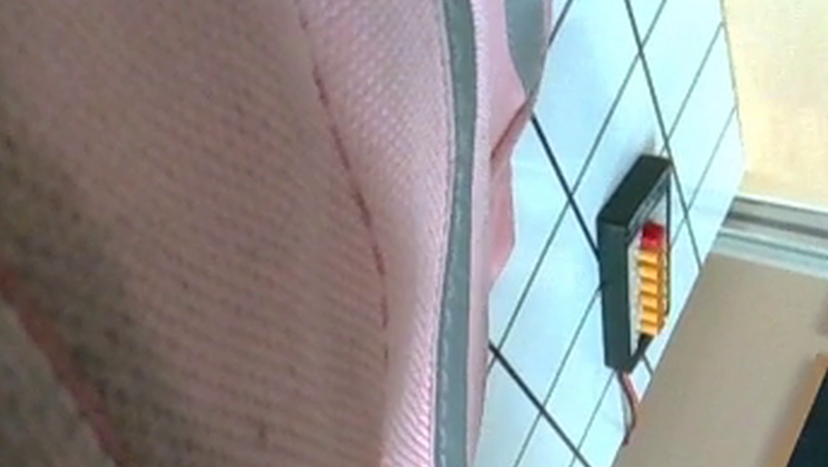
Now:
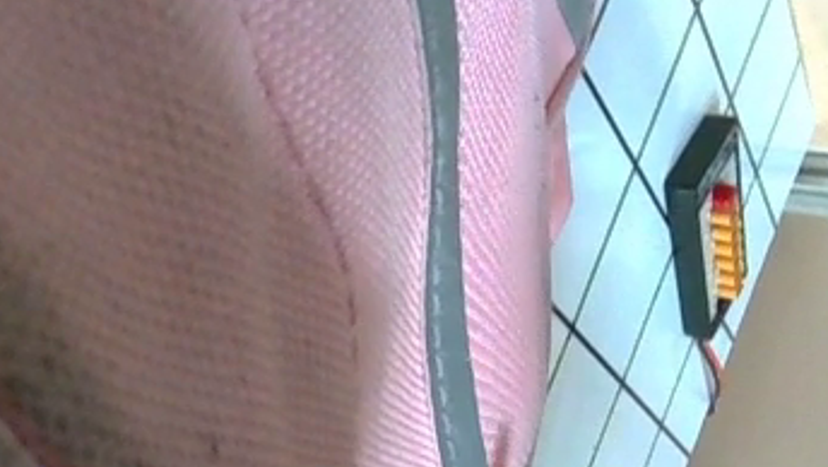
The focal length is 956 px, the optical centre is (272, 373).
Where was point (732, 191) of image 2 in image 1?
[661, 230]
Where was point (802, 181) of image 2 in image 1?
[729, 225]
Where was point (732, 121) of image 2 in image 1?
[667, 162]
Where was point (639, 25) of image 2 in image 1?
[583, 63]
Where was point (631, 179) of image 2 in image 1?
[565, 211]
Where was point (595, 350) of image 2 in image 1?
[518, 375]
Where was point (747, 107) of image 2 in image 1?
[681, 149]
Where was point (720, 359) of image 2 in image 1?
[638, 392]
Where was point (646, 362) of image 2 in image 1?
[566, 390]
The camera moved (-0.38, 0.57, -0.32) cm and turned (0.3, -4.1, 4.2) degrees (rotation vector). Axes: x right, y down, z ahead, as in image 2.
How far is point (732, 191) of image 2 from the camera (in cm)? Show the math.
Match in image 1: (661, 230)
Lens distortion: small
Corrected for the turn = (661, 230) rotated by (-0.3, 4.1, -4.2) degrees = (731, 199)
Shift in y = 199 - 191 = 8 px, too small to triangulate
Depth by eye ≈ 59.6 cm
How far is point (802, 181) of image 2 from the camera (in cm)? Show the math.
Match in image 1: (729, 225)
Lens distortion: small
Corrected for the turn = (729, 225) rotated by (-0.3, 4.1, -4.2) degrees = (803, 188)
Shift in y = 188 - 181 = 7 px, too small to triangulate
Depth by eye ≈ 81.9 cm
